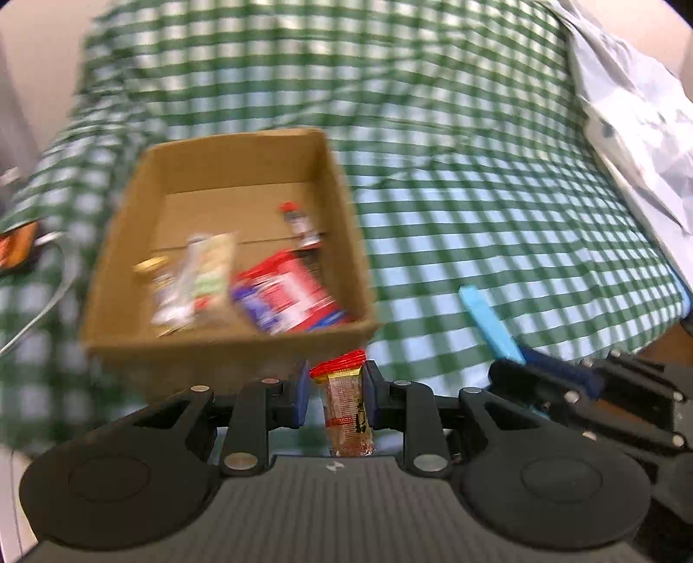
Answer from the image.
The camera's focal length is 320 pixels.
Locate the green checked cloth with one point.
[476, 195]
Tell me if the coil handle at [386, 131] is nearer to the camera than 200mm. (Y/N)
Can't see any coil handle.
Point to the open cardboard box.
[225, 346]
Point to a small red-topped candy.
[344, 407]
